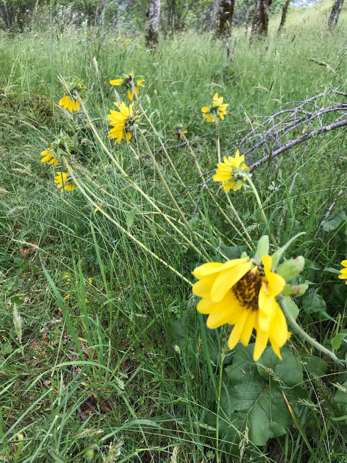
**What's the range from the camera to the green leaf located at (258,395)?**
42 centimeters

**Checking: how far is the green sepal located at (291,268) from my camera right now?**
28 centimeters

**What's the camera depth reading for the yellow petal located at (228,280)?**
28 centimeters

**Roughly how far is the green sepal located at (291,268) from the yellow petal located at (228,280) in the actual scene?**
5 centimeters

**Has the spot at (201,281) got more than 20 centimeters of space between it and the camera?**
Yep

